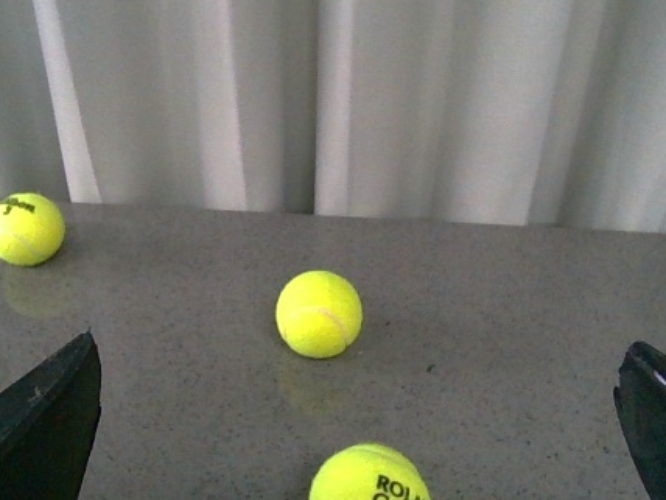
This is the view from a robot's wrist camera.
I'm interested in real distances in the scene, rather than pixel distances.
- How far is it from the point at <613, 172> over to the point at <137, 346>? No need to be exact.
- about 521 mm
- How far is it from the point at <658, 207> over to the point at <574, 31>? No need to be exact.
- about 222 mm
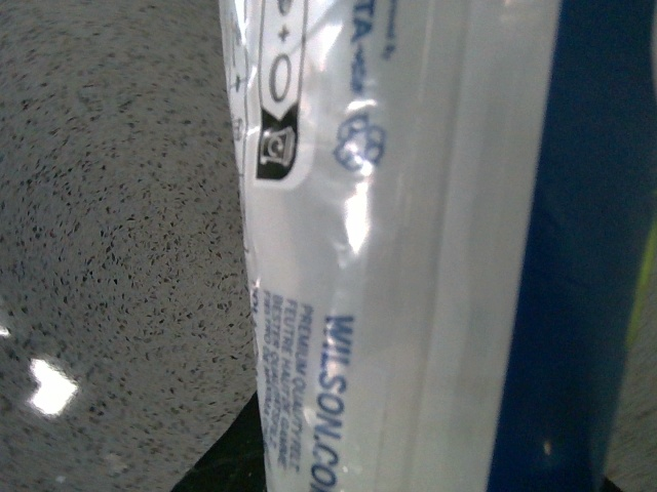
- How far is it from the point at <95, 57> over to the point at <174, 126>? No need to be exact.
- about 52 mm
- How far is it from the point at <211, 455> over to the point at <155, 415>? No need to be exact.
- about 125 mm
